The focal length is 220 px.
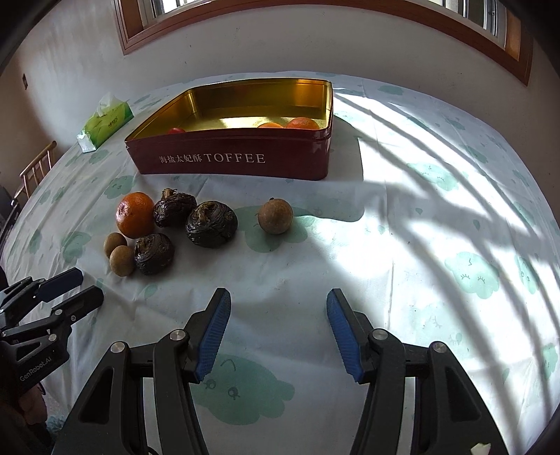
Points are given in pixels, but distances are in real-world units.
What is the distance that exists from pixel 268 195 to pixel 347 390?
15.8cm

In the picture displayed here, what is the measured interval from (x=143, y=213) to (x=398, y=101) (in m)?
0.467

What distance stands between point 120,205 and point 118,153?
22.3 cm

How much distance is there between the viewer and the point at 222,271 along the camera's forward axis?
14.5 cm

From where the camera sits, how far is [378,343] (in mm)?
68

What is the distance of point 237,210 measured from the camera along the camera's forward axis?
175mm

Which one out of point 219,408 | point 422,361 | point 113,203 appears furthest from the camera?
point 113,203

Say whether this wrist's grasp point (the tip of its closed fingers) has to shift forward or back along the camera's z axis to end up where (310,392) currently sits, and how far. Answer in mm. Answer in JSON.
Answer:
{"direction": "back", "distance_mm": 32}

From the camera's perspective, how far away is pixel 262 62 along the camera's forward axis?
1.691 feet

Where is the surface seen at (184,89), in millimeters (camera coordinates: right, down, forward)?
(-258, -406, 444)

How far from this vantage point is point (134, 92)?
2.177ft

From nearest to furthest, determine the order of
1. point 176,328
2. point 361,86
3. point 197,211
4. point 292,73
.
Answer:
point 176,328
point 197,211
point 361,86
point 292,73

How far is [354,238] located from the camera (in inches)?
5.99

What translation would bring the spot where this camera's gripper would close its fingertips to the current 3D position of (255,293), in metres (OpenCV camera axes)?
(-0.016, 0.000, 0.005)

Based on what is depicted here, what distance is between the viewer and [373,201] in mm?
172

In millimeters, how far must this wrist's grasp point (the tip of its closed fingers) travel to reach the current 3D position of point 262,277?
19

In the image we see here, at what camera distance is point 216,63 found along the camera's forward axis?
1.768 feet

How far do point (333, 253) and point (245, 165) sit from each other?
114 mm

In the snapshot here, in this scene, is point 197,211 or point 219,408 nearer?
point 219,408

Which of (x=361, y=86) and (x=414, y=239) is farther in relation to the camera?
(x=361, y=86)

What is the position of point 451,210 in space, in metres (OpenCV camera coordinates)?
(0.171, -0.027, 0.162)

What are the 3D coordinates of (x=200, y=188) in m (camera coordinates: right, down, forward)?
(-0.077, -0.048, 0.196)

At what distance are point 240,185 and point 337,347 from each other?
0.510 ft

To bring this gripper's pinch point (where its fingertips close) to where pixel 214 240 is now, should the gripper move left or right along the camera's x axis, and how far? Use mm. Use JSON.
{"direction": "left", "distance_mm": 46}

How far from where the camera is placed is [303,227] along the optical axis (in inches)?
6.35

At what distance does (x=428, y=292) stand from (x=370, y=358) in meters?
0.094

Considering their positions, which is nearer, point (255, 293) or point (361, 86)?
point (255, 293)
